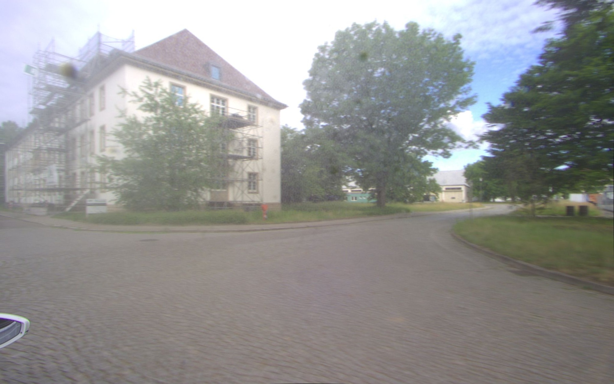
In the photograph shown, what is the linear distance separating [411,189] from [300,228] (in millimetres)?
44733

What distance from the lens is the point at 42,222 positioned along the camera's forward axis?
2143 cm

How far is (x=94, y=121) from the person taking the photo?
29707 millimetres

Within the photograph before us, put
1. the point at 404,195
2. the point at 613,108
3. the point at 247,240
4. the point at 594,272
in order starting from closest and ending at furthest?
the point at 594,272 < the point at 247,240 < the point at 613,108 < the point at 404,195

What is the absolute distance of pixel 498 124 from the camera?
19929 mm

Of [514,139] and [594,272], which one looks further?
[514,139]

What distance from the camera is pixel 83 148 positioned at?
3215 centimetres

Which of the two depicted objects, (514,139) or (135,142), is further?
(135,142)

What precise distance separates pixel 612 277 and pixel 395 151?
79.7ft

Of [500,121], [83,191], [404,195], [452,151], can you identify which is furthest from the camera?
[404,195]

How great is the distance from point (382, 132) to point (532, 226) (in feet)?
56.3

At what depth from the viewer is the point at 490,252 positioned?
30.1ft

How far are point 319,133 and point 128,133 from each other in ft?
46.9

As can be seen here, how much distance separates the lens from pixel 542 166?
16843 millimetres

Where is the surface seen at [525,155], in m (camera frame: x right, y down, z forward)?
(14.11, -2.64, 20.29)

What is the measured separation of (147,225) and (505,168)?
22.1 meters

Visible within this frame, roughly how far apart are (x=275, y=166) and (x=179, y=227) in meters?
20.2

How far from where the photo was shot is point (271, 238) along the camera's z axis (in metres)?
11.9

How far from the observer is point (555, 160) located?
19.5m

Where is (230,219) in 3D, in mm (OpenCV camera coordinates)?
(-4515, 1215, 18375)

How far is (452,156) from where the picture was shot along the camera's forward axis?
116 ft

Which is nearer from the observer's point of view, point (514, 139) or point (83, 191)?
point (514, 139)

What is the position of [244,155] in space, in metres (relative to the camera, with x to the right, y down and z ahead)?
(-6.64, -4.32, 32.98)
